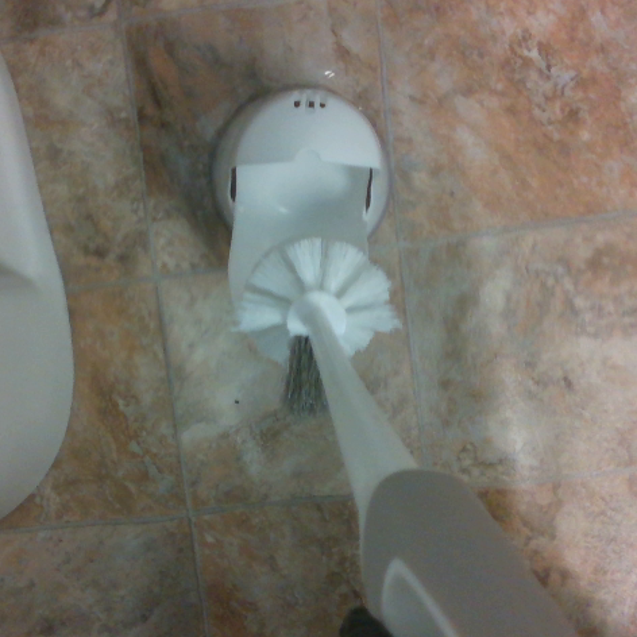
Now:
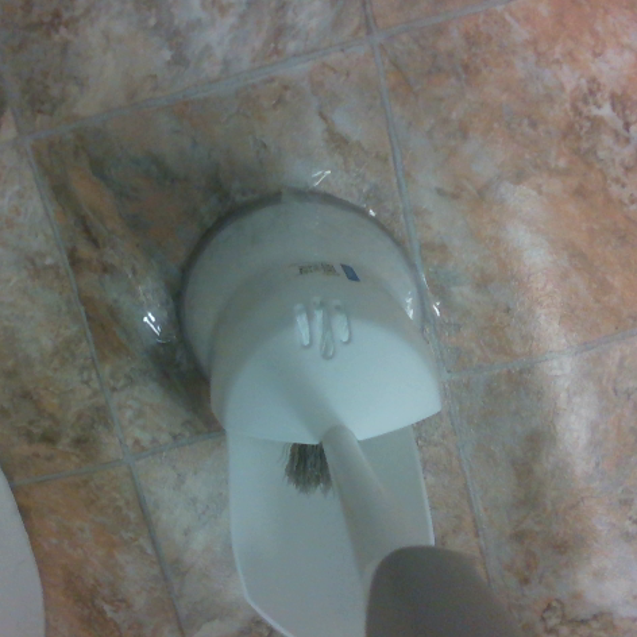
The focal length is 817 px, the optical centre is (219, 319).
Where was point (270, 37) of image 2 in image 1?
out of view
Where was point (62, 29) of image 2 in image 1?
out of view
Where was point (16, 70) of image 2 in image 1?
out of view
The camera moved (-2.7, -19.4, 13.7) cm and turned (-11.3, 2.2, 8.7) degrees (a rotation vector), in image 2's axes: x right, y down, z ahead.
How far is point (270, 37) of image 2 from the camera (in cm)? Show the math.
In image 1: out of view, so can't triangulate
Depth: about 33.5 cm
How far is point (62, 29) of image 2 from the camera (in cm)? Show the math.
In image 1: out of view, so can't triangulate
Depth: about 33.8 cm
